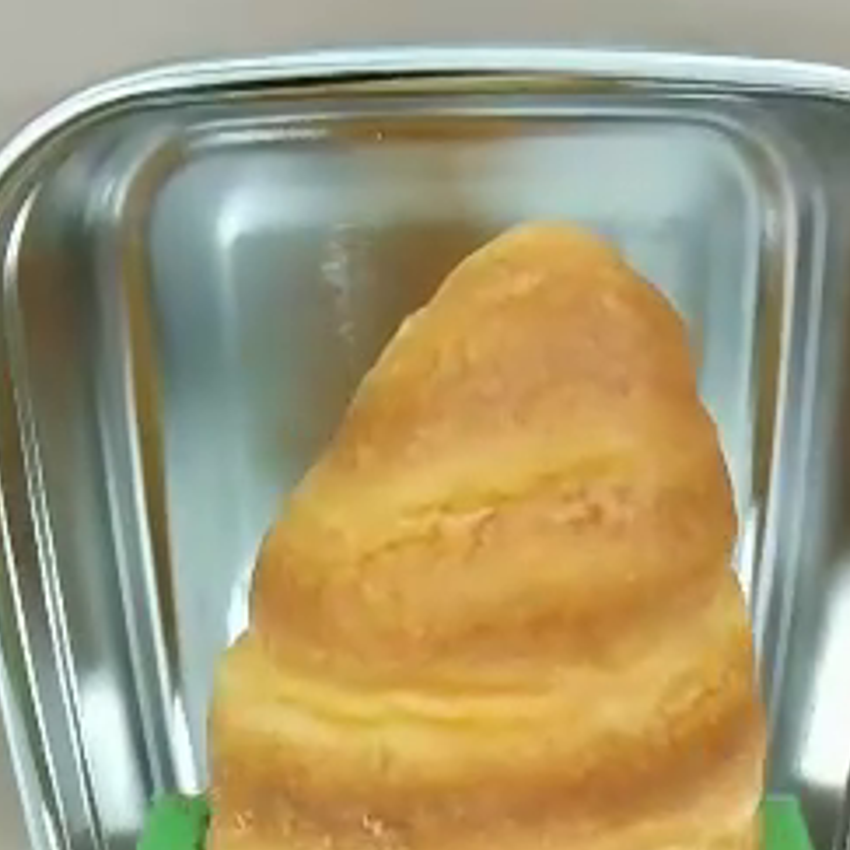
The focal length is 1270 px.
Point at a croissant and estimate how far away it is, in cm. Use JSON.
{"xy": [494, 690], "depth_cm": 11.0}
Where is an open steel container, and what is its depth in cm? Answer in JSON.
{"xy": [54, 512], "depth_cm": 16.7}
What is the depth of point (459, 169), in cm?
18.5
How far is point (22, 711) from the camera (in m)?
0.155
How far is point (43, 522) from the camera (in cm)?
16.3
